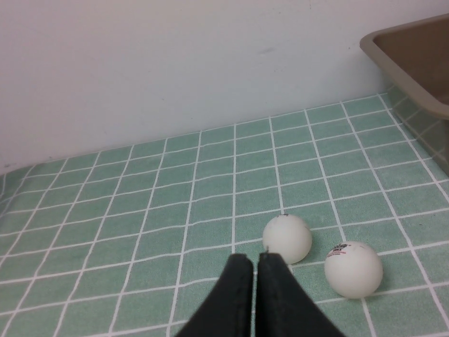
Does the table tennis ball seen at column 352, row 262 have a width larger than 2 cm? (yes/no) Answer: Yes.
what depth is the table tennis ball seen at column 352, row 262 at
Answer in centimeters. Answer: 28.6 cm.
